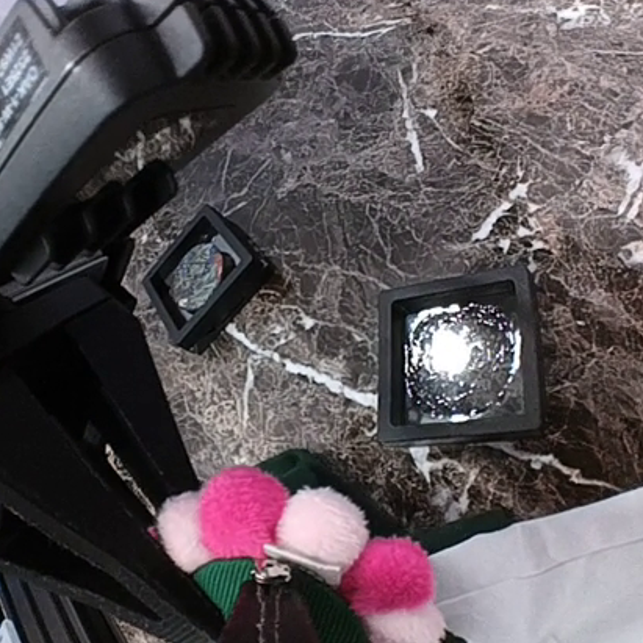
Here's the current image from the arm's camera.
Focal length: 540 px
Question: what's the side-to-side gap from the fingers to the garment at (x=639, y=596)
Round it.
Answer: Right by 13 cm

Question: Do the fingers need to come up or go down in the wrist cam's view to aim at the garment at (x=639, y=596)?
Answer: Down

Question: From the camera, how far is the garment at (x=639, y=596)? Round it.
Answer: About 14 cm

